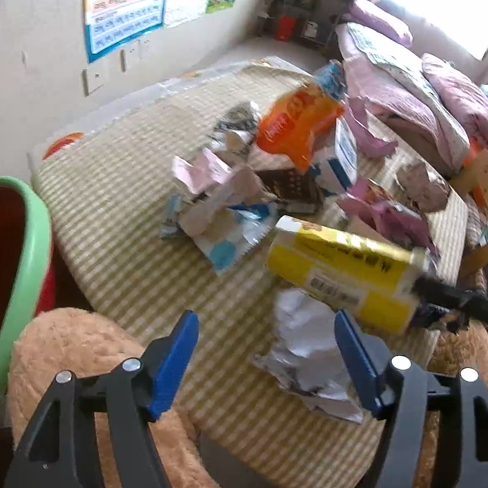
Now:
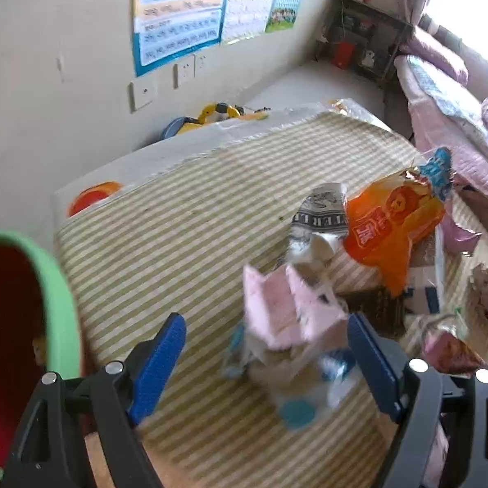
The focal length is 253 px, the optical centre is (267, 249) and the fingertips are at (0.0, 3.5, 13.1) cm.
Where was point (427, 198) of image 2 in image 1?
[320, 98]
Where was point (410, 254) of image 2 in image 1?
[313, 142]
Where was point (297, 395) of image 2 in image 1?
[221, 238]
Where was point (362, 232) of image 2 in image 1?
[270, 130]
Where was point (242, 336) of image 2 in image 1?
[174, 204]
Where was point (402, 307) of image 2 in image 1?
[315, 185]
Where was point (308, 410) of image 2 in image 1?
[230, 248]
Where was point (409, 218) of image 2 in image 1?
[307, 114]
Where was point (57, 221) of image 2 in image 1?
[33, 166]
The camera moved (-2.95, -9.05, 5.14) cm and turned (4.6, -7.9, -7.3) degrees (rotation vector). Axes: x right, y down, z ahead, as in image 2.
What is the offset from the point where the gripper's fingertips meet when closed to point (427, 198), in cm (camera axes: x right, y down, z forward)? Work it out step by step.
In image 1: (320, 98)
Lens distortion: too large to triangulate
Depth by eye ~ 18.5 cm
Right of the camera ~ 13.9 cm
Down from the camera ~ -4.4 cm
Offset = (right, down, depth) - fingertips = (13.9, -4.4, 18.5) - (0.0, 3.5, 13.1) = (13.9, -7.9, 5.4) cm
Would closing now pinch that exact spot? no
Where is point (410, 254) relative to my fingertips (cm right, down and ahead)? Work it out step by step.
In image 1: (313, 142)
Lens distortion: too large to triangulate
Depth by eye ~ 19.5 cm
Right of the camera ~ 12.4 cm
Down from the camera ~ 0.5 cm
Offset = (right, down, depth) - fingertips = (12.4, 0.5, 19.5) - (0.0, 3.5, 13.1) = (12.4, -3.0, 6.4) cm
Would closing now pinch that exact spot? no
